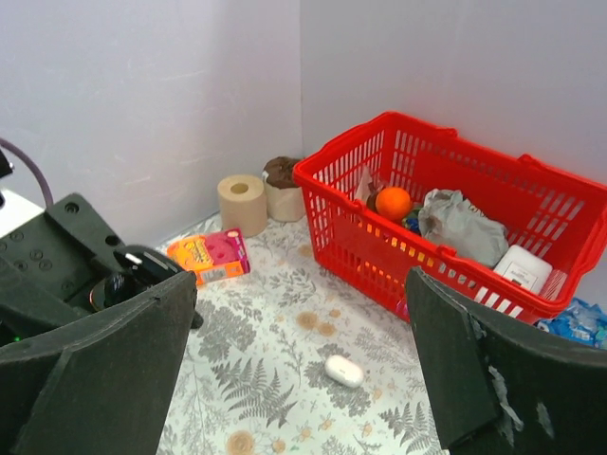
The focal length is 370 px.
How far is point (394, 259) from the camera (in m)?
0.602
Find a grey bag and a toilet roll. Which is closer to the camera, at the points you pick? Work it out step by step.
Grey bag: pixel (451, 222), depth ≈ 68.4 cm
Toilet roll: pixel (243, 203), depth ≈ 80.8 cm
Depths: 68.4 < 80.8
Closer to the camera: grey bag
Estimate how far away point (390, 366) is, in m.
0.636
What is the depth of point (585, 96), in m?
0.572
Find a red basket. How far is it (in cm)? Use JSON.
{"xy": [553, 210], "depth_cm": 67.1}
